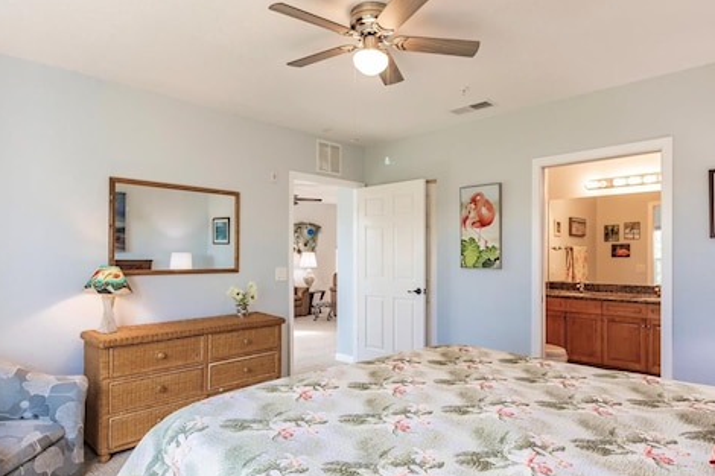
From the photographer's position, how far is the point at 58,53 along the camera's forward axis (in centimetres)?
290

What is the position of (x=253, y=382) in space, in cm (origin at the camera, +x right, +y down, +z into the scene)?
(-82, 116, 356)

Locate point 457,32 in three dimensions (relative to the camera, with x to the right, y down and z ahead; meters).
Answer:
(0.56, -1.14, 2.55)

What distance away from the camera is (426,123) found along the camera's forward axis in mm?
4295

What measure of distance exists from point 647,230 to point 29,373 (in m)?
5.89

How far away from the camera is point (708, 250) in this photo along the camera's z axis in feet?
9.39

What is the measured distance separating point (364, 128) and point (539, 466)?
3.74 metres

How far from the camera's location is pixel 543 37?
8.43ft

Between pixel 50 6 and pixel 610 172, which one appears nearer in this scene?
pixel 50 6

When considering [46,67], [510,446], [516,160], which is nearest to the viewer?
[510,446]

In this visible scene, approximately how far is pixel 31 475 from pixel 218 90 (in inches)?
104

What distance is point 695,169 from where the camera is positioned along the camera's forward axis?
2.94 m

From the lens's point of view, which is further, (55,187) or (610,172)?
(610,172)

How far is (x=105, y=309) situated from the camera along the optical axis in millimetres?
3078

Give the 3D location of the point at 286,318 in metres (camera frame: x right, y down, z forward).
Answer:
(-0.68, 0.79, 4.34)

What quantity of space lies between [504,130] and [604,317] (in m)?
2.30

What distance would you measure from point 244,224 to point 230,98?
3.55 feet

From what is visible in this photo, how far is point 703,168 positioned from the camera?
2.91m

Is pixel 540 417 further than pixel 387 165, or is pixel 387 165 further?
pixel 387 165

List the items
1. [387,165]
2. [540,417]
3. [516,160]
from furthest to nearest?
[387,165] → [516,160] → [540,417]

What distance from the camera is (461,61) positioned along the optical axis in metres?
2.91

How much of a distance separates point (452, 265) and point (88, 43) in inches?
129

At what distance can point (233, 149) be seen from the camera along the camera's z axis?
4.06m
